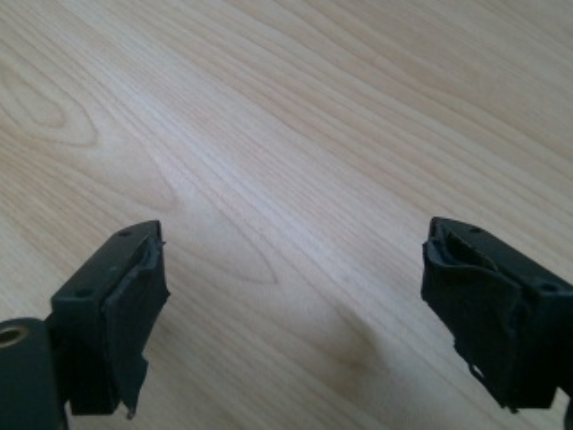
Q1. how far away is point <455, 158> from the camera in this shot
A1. 6.4 inches

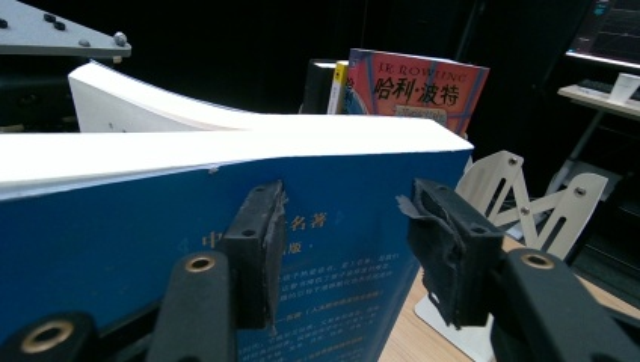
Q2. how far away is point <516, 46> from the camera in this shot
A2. 59.5 inches

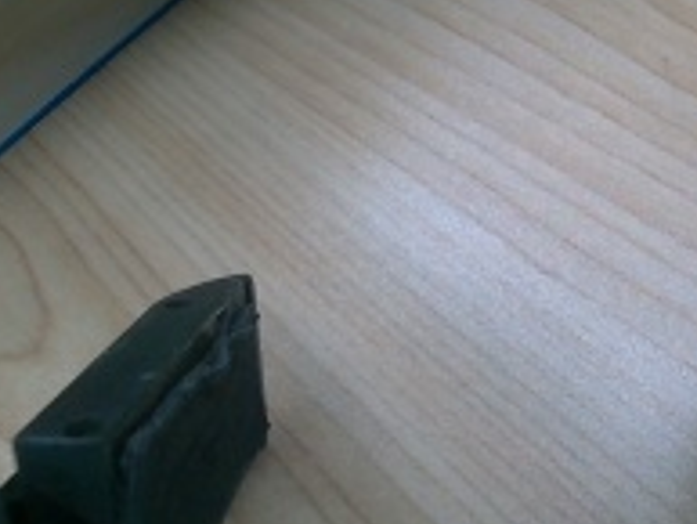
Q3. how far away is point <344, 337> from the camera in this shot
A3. 4.4 inches

